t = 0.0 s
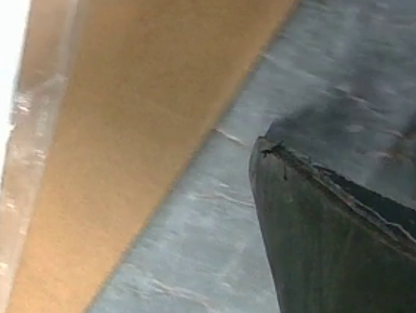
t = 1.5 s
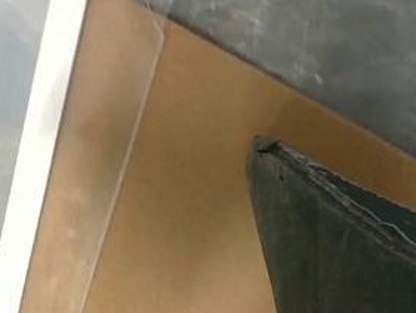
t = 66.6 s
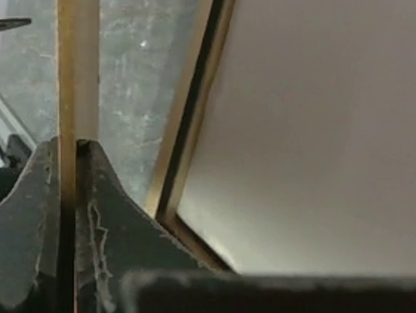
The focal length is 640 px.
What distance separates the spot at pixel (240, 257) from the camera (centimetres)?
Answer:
40.7 cm
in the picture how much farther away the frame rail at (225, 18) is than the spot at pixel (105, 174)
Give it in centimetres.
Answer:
29.9 cm
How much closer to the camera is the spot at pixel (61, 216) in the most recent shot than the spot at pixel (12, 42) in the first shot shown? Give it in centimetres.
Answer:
6.3 cm
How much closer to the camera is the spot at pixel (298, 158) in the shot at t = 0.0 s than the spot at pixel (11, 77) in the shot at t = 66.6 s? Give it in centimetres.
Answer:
63.3 cm
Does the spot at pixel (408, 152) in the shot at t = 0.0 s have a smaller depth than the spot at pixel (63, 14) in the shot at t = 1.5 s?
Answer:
Yes
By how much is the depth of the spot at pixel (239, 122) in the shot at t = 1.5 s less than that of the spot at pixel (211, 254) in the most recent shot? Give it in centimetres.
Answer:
26.4 cm
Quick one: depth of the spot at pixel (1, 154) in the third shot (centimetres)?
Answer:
77.2 cm
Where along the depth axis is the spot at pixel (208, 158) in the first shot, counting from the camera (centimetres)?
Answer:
16.3 cm
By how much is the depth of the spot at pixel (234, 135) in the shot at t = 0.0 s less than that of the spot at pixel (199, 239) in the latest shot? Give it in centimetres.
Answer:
28.1 cm
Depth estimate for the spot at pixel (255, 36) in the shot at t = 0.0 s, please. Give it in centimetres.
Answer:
14.5 cm
